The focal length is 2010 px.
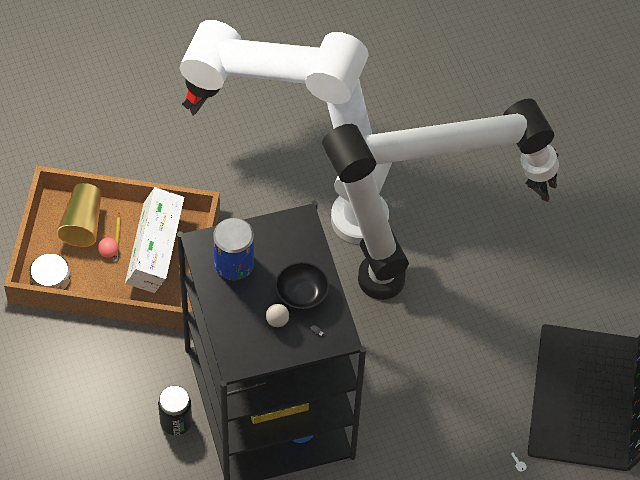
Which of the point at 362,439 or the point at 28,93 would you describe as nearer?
the point at 362,439

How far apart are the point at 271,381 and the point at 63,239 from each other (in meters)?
0.703

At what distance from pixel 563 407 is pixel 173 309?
0.829m

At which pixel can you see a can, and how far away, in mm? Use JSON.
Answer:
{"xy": [50, 271], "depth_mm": 4241}

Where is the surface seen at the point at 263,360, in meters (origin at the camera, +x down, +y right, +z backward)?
(0.219, -0.103, -3.654)

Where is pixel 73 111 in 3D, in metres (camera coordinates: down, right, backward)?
(-0.287, -0.550, -4.492)

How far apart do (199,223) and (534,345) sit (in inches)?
30.18

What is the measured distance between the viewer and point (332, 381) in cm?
381.0

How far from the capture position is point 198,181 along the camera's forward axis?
4407mm

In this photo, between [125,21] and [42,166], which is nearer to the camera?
[42,166]

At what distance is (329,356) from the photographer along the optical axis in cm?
366.1

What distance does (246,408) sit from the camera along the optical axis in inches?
148.69

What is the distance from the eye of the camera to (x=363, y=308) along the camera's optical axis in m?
4.258

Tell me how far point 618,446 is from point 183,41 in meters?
1.364

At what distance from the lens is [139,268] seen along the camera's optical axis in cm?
415.7

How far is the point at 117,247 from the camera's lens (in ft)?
14.039

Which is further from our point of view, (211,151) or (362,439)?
(211,151)

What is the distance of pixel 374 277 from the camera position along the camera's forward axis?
166.78 inches
